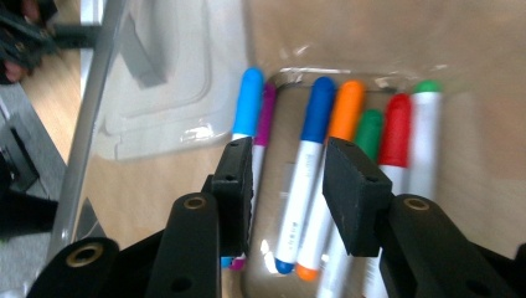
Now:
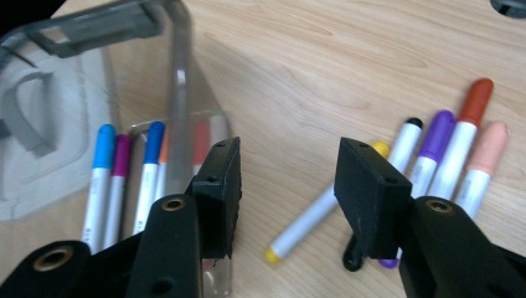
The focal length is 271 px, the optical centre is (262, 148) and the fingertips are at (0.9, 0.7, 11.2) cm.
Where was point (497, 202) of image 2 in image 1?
out of view
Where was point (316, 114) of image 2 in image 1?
out of view
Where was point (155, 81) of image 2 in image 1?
[312, 7]
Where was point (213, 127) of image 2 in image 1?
[422, 109]
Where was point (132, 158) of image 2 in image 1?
[273, 118]
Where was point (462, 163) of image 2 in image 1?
out of view
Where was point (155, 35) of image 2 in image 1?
out of view
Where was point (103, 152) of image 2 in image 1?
[248, 111]
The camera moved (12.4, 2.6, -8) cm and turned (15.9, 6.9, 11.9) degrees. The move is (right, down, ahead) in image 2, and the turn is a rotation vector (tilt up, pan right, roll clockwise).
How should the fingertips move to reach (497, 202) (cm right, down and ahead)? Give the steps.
Match in image 1: out of view, so can't triangulate
Estimated depth ≈ 20.2 cm
Right of the camera ≈ 17.7 cm
Down from the camera ≈ 4.1 cm
From the fingertips = (right, down, depth) − fingertips = (17.7, 4.1, 20.2) − (0.9, 0.7, 11.2) = (16.8, 3.4, 9.0) cm
If I closed now, would that point be between the fingertips? no
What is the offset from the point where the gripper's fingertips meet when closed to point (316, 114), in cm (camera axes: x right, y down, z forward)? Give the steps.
Match in image 1: out of view, so can't triangulate
Estimated depth ≈ 26.0 cm
Right of the camera = (x − centre x) × depth ÷ focal length = (316 − 262) × 26.0 ÷ 271 = 5.2 cm
Down from the camera = (y − centre y) × depth ÷ focal length = (114 − 148) × 26.0 ÷ 271 = -3.3 cm
From the fingertips = (right, down, depth) − fingertips = (5.2, -3.3, 26.0) − (0.9, 0.7, 11.2) = (4.3, -4.0, 14.8) cm
If I closed now, would that point be between the fingertips? no
